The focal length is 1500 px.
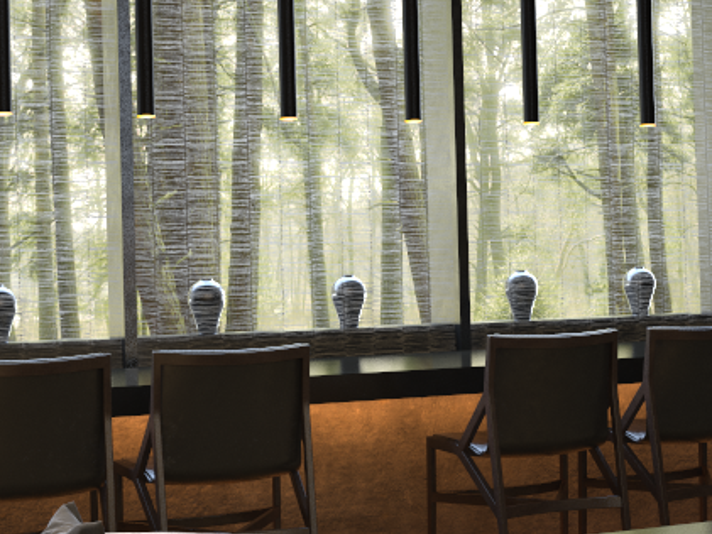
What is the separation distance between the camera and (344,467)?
5.29m

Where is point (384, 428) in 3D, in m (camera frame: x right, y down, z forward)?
(0.11, 0.57, 5.34)

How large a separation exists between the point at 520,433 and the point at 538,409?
0.31 ft

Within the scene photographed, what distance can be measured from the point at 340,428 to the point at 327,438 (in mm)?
59

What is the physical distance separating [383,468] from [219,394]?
116 centimetres

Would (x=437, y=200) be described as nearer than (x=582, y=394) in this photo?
No

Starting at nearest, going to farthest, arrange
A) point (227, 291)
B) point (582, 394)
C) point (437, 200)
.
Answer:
point (582, 394)
point (437, 200)
point (227, 291)

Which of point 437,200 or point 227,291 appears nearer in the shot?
point 437,200

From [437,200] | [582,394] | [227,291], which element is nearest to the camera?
[582,394]

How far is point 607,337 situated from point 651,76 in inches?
56.6

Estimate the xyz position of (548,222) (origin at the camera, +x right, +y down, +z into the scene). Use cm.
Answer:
(277, -64, 2137)

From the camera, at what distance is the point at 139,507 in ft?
16.6

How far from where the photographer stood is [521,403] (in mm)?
4702

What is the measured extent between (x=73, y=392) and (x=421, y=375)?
128 cm

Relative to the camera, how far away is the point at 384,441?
5.34 meters

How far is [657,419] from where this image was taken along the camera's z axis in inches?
190

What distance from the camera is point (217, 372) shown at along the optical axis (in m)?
4.33

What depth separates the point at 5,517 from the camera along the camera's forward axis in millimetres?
4912

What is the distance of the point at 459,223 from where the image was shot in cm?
676

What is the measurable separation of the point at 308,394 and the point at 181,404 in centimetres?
37

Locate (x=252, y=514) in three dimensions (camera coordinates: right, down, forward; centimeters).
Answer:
(-32, 78, 479)

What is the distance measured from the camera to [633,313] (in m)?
7.24
